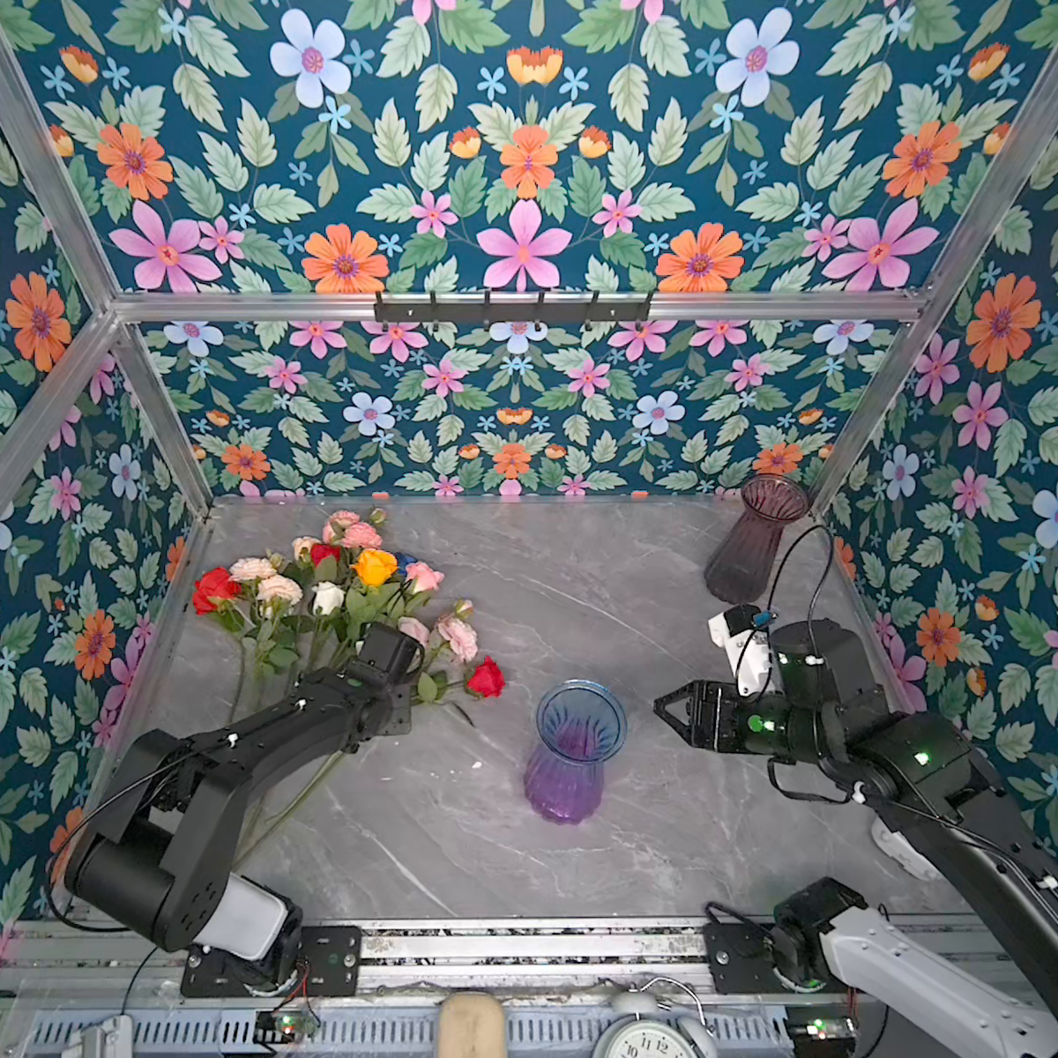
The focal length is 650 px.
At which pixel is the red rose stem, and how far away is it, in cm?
(486, 681), 94.5 cm
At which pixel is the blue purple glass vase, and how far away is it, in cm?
(583, 724), 77.0 cm
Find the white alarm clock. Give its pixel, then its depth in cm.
(666, 1007), 70.2 cm
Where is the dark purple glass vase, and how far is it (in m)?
(740, 569), 1.062 m
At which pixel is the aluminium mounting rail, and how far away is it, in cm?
(630, 960), 76.0 cm
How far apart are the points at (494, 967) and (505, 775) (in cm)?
22.8
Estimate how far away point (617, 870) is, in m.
0.82
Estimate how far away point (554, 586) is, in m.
1.10
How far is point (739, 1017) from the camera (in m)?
0.72
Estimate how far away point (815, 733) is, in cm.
55.0
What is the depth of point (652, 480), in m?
1.23
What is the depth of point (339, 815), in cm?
86.4
